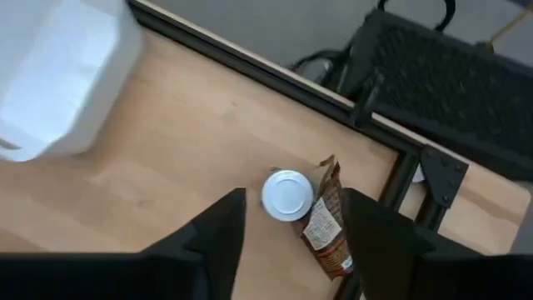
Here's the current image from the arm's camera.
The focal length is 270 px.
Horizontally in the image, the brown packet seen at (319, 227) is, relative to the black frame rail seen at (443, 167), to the left.
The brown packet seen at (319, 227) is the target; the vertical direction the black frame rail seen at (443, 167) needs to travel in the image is down.
